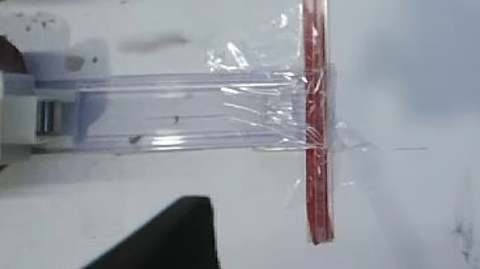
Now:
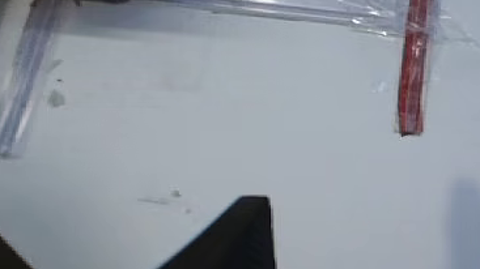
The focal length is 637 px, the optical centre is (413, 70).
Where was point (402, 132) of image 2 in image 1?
[314, 242]
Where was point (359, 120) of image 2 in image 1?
[275, 238]
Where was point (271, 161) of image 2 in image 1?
out of view
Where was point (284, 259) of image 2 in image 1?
out of view
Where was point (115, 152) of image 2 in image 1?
out of view
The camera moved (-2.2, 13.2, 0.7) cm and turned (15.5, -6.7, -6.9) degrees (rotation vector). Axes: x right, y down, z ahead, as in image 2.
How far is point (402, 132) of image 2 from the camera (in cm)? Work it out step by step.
In image 1: (314, 242)
Lens distortion: small
Without the rotation = (314, 242) rotated by (-15.5, 6.7, 6.9) degrees = (349, 432)
Parallax in y = 432 - 132 = 300 px
Pixels from centre = 432 - 70 = 362 px
Depth = (focal length × move down - pixels from centre × move ahead) / parallax = (637 × 13.2 - 362 × 0.7) / 300 = (8408.4 - 253.4) / 300 = 8155 / 300 = 27.2 cm
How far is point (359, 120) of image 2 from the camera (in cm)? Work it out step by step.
In image 1: (275, 238)
Lens distortion: small
Without the rotation = (275, 238) rotated by (-15.5, 6.7, 6.9) degrees = (309, 419)
Parallax in y = 419 - 120 = 299 px
Pixels from centre = 419 - 70 = 349 px
Depth = (focal length × move down - pixels from centre × move ahead) / parallax = (637 × 13.2 - 349 × 0.7) / 299 = (8408.4 - 244.3) / 299 = 8164.1 / 299 = 27.3 cm
